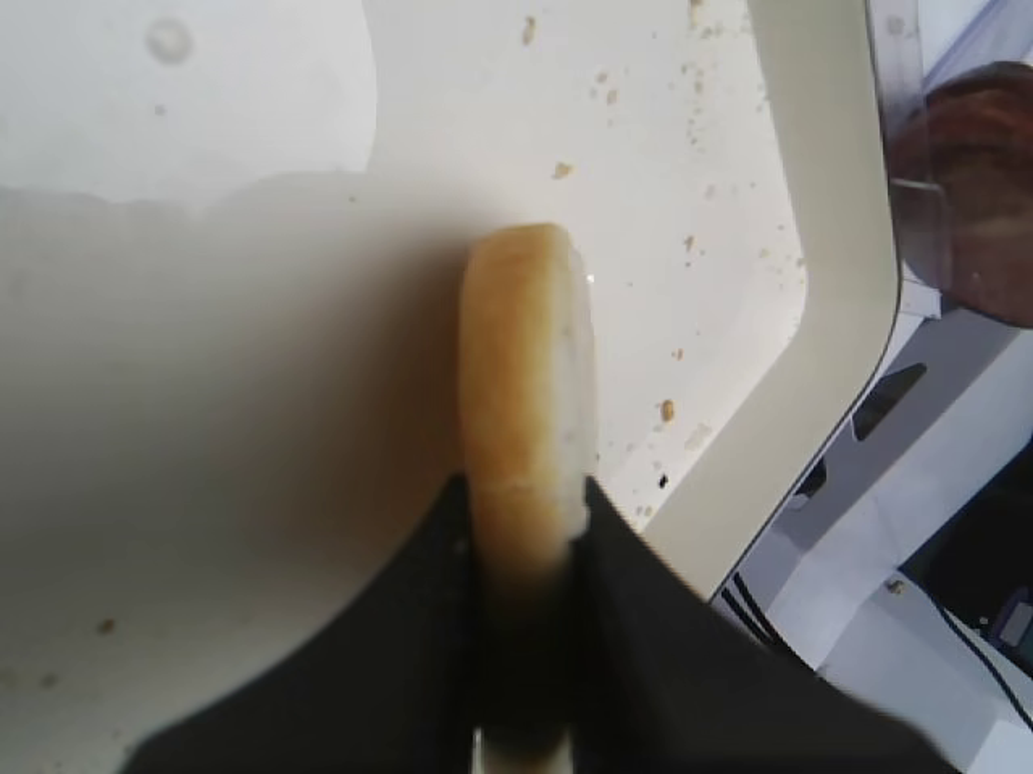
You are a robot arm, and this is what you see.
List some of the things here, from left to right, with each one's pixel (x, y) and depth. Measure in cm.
- white tray: [226, 316]; 12.4 cm
- brown round object: [972, 139]; 20.7 cm

